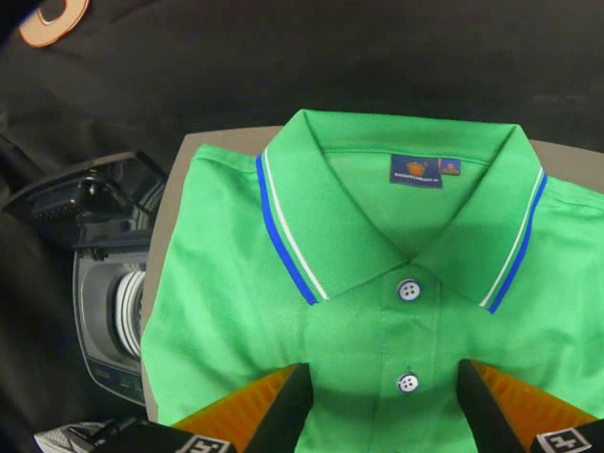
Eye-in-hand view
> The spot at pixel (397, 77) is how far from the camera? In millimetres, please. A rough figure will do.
525
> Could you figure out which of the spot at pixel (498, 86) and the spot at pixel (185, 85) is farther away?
spot at pixel (185, 85)
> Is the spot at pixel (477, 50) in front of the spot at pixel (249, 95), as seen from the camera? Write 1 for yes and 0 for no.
1
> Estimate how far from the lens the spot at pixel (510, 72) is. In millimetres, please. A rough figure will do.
432
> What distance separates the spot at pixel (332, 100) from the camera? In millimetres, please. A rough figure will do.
622
